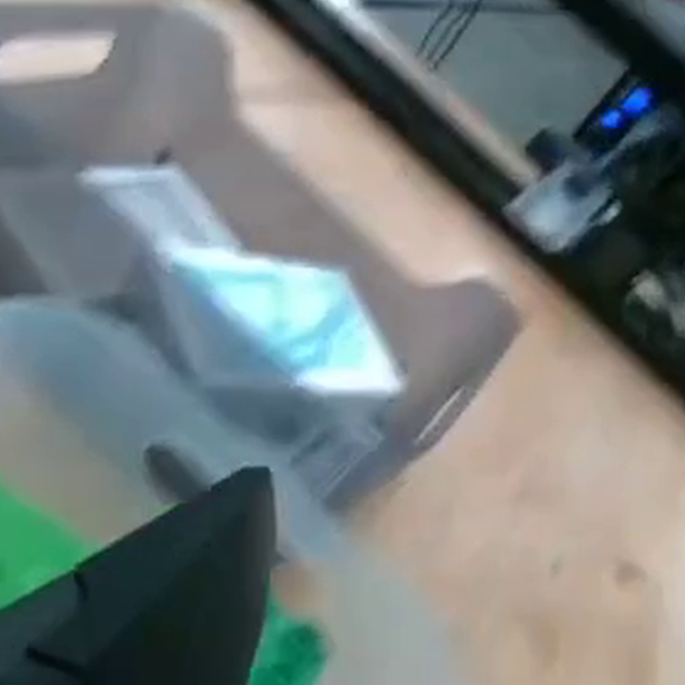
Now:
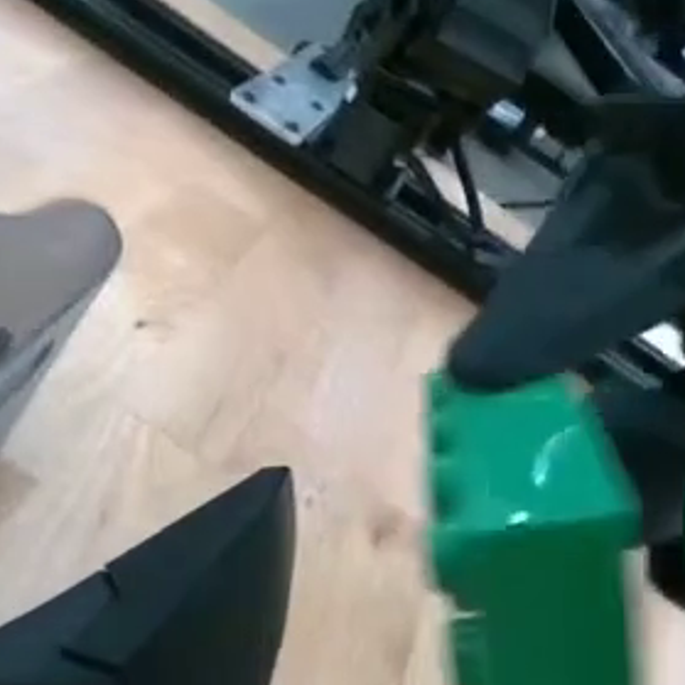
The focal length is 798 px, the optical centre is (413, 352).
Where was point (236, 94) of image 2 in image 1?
[517, 203]
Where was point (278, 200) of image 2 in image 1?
[539, 297]
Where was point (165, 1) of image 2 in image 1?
[461, 120]
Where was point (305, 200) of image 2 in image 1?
[559, 298]
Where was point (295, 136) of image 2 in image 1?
[559, 243]
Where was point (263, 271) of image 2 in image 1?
[533, 352]
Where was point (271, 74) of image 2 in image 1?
[537, 187]
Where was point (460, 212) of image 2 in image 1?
[683, 329]
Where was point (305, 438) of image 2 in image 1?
[567, 490]
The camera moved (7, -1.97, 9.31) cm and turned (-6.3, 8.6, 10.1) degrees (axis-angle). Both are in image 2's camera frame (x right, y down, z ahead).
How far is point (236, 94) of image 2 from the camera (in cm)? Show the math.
In image 1: (517, 203)
Lens distortion: small
Corrected for the turn = (517, 203) rotated by (6.3, -8.6, -10.1) degrees = (362, 106)
Parallax in x = 362 − 236 = 126 px
Pixels from centre = 362 − 413 = -51 px
Depth = (focal length × move right − pixels from centre × move ahead) ÷ parallax = (798 × 7 − (-51) × 9.31) ÷ 126 = (5586 − (-474.81)) ÷ 126 = 6060.81 ÷ 126 = 48.1 cm
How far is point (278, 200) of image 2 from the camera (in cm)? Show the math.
In image 1: (539, 297)
Lens distortion: small
Corrected for the turn = (539, 297) rotated by (6.3, -8.6, -10.1) degrees = (400, 198)
Parallax in x = 400 − 278 = 122 px
Pixels from centre = 400 − 413 = -13 px
Depth = (focal length × move right − pixels from centre × move ahead) ÷ parallax = (798 × 7 − (-13) × 9.31) ÷ 122 = (5586 − (-121.03)) ÷ 122 = 5707.03 ÷ 122 = 46.8 cm
